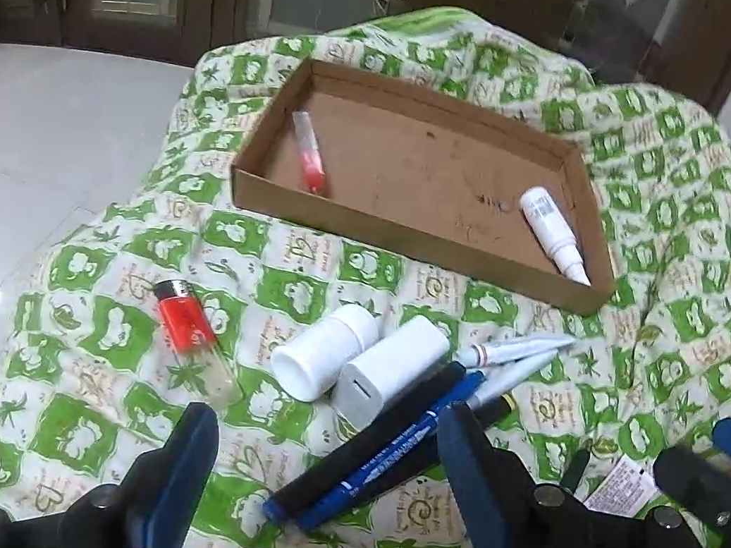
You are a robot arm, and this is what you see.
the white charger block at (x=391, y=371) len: 71 millimeters
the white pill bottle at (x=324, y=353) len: 66 millimeters
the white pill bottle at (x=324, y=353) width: 28 millimeters
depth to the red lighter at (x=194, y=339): 224 millimeters
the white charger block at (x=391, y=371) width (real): 26 millimeters
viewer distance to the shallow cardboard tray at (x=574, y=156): 386 millimeters
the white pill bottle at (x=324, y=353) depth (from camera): 216 millimeters
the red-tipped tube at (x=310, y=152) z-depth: 314 millimeters
